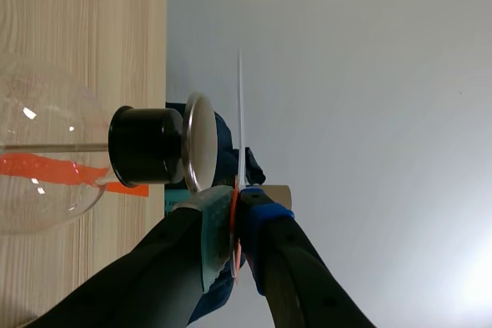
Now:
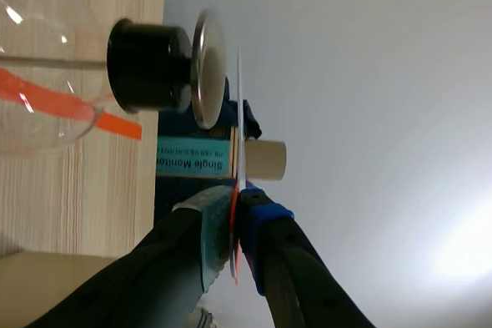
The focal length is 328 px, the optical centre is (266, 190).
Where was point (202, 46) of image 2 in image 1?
[190, 124]
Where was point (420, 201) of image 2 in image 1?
[431, 230]
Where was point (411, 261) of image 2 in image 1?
[432, 293]
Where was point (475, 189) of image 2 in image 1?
[484, 211]
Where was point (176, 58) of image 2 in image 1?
[170, 136]
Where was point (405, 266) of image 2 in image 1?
[427, 299]
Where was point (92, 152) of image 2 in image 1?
[101, 220]
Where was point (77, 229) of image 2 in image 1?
hidden
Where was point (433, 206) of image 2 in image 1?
[444, 234]
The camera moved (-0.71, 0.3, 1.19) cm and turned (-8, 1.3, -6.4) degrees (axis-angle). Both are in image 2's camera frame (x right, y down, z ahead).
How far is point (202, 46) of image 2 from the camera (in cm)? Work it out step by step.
In image 1: (190, 124)
Lens distortion: small
Without the rotation = (190, 124) rotated by (8, -1.3, 6.4) degrees = (190, 65)
Parallax in y = 65 - 46 = 19 px
Pixels from centre = 65 - 190 = -125 px
Depth = (focal length * move down - pixels from centre * move ahead) / parallax = (328 * 0.3 - (-125) * 1.19) / 19 = (98.4 - (-148.75)) / 19 = 247.15 / 19 = 13.0 cm
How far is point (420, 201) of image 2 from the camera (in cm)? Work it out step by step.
In image 1: (431, 230)
Lens distortion: small
Without the rotation = (431, 230) rotated by (8, -1.3, 6.4) degrees = (417, 201)
Parallax in x = 417 - 420 = -3 px, too small to triangulate
Depth by eye: about 132.1 cm
